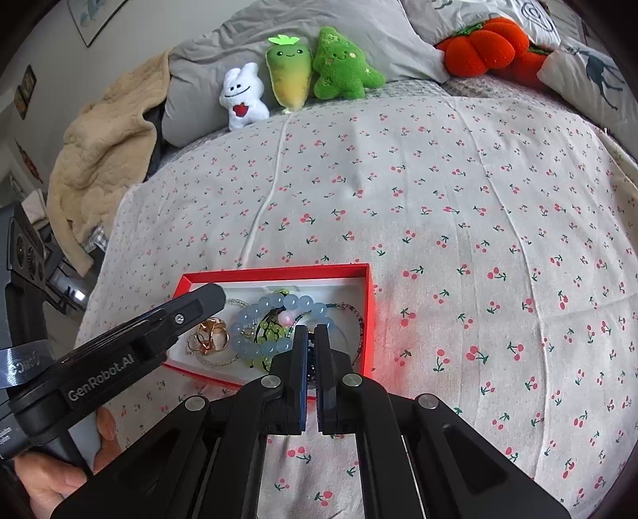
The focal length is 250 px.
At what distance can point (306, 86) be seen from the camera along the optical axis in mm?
474

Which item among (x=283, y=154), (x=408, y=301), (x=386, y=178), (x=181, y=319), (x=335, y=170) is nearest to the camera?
(x=181, y=319)

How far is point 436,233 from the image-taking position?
0.212 meters

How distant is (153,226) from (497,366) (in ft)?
1.962

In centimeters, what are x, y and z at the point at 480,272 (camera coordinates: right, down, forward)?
(14.8, 0.2, 17.9)

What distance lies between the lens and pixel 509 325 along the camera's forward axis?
145mm

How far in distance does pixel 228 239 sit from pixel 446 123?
1.171 ft

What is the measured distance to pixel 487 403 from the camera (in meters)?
0.121

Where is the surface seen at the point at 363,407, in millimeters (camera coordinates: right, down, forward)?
(15, 41, 64)

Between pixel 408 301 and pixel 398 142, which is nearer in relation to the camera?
pixel 408 301

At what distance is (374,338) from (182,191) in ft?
1.497

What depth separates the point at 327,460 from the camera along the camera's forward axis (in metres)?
0.140

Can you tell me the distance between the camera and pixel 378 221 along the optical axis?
0.238m

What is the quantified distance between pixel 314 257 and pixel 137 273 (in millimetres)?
340

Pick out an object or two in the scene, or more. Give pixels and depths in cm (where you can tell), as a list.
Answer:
- bedspread [479,240]: 19.3 cm
- orange pumpkin cushion [483,44]
- blue bead bracelet [255,310]
- beige blanket [104,160]

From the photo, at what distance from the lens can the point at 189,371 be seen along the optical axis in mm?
164

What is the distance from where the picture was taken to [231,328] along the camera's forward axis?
18.8cm

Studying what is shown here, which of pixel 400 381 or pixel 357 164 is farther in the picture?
pixel 357 164
